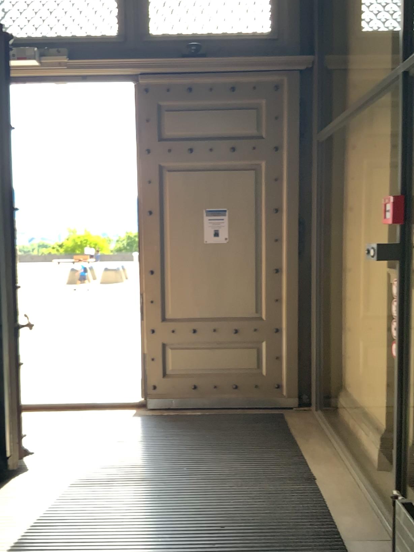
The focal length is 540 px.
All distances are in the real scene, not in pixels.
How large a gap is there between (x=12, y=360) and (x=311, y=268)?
2508 millimetres

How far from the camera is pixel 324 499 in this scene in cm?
316

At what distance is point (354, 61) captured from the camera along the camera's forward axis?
4024 mm

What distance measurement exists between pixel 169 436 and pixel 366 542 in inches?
71.2

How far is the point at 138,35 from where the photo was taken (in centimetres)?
457

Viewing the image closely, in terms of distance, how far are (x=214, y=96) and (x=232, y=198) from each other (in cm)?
87

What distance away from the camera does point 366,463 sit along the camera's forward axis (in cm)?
368

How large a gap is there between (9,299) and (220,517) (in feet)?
6.19

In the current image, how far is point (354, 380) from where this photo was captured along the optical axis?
4.22m

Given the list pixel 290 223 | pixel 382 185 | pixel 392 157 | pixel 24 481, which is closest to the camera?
pixel 392 157

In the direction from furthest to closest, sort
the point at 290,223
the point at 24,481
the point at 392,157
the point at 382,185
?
the point at 290,223 > the point at 382,185 > the point at 24,481 > the point at 392,157

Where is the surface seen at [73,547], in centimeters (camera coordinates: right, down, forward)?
(-67, 135, 269)

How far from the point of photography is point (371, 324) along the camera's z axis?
150 inches

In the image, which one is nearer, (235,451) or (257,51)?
(235,451)

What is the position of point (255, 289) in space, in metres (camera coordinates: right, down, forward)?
(0.42, 0.12, 4.77)

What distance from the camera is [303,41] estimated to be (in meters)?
4.53

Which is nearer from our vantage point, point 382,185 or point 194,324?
point 382,185

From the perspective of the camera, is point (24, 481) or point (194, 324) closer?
point (24, 481)

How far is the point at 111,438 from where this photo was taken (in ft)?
13.5

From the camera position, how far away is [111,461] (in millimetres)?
3681

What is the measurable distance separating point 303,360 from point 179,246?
1.46 metres

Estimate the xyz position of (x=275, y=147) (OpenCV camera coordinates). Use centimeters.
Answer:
(59, -110, 468)

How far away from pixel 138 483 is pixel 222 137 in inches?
113
